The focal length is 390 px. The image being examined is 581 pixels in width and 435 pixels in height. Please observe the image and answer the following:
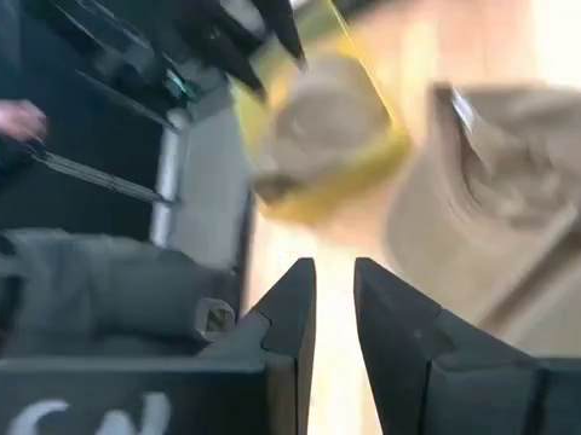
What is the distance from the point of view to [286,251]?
529mm

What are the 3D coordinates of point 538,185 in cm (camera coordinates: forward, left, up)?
(32.5, -20.8, 2.7)

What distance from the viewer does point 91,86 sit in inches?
90.36

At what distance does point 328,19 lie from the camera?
0.545 m

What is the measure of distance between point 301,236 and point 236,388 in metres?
0.482

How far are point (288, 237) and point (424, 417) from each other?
474 mm

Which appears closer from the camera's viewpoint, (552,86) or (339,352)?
(552,86)

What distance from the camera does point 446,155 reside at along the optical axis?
36.5 centimetres

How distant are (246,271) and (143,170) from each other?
212.4cm

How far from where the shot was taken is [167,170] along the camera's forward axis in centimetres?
260.3

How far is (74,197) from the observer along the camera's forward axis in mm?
2128

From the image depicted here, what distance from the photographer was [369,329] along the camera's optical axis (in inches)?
3.49

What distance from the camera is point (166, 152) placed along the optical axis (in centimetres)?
264.2

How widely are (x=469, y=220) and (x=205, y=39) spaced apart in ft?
0.956

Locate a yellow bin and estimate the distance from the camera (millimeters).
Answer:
(381, 152), 404 millimeters

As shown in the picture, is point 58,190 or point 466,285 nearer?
point 466,285

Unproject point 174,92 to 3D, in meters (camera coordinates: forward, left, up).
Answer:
(0.803, 0.236, 0.256)

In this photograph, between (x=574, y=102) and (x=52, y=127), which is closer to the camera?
(x=574, y=102)
